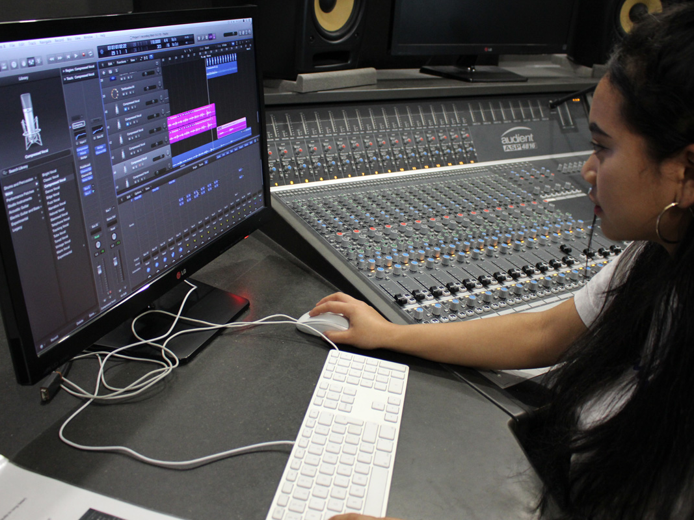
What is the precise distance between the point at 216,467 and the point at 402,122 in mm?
1173

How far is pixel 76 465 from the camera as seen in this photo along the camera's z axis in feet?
2.30

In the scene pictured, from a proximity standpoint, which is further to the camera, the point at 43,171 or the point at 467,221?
the point at 467,221

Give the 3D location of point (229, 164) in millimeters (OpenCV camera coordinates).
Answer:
(-216, -176, 1026)

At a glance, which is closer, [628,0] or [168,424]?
[168,424]

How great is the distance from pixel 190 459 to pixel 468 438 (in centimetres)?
37

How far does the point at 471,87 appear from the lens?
1.69 meters

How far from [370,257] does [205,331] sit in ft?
1.15

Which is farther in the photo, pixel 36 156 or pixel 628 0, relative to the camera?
pixel 628 0

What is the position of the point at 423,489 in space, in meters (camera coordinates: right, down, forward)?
(0.09, 0.28, 0.68)

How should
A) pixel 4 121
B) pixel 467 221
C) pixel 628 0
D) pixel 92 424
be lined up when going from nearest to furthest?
pixel 4 121
pixel 92 424
pixel 467 221
pixel 628 0

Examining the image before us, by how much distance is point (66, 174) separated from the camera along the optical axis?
2.28 ft

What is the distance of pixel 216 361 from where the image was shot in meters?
0.91

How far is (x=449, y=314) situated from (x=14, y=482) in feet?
2.25

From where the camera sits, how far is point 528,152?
5.79 ft

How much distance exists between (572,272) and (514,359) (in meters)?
0.33

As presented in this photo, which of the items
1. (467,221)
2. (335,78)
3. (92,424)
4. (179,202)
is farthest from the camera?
(335,78)

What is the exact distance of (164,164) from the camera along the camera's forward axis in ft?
2.85

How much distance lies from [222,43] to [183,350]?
1.71 ft

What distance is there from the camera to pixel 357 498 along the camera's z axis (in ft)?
2.14

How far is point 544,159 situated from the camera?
1769 millimetres

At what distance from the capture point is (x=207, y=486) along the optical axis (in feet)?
2.20

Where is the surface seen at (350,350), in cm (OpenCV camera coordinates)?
(1, 15, 94)
